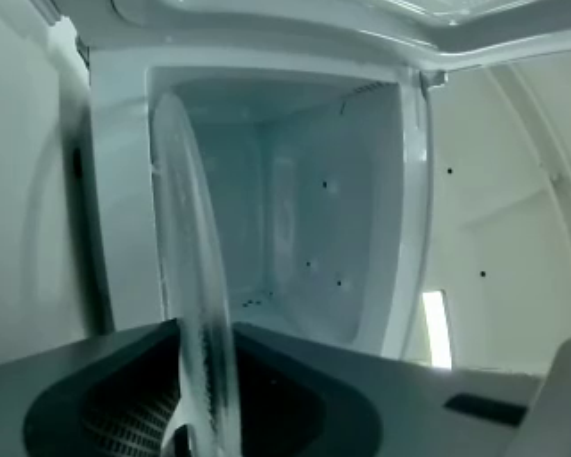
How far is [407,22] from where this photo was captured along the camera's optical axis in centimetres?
10.9

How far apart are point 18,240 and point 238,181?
0.345m

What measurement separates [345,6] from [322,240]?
264 mm

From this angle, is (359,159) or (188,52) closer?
(188,52)

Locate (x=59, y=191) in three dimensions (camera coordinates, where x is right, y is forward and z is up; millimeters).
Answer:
(-110, 101, 15)

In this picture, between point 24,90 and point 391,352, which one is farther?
point 391,352

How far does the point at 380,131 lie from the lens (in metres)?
0.204

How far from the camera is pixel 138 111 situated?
10.6 centimetres

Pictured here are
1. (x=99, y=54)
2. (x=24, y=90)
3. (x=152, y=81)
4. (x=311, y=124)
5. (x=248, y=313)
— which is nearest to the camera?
(x=24, y=90)

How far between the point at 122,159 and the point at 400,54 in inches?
6.46

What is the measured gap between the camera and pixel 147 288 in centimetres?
12.5

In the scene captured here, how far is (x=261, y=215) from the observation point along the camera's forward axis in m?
0.425

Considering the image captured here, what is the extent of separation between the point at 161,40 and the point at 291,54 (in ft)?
0.235

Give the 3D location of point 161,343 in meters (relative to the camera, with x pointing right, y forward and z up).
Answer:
(-0.041, 0.086, -0.042)

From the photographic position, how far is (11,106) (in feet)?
0.180

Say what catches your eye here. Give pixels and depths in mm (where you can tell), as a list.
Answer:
- microwave (314, 209): 340 mm
- clear glass turntable plate (195, 265)

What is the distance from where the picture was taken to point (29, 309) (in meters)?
0.070

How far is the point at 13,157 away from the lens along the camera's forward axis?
2.38 inches
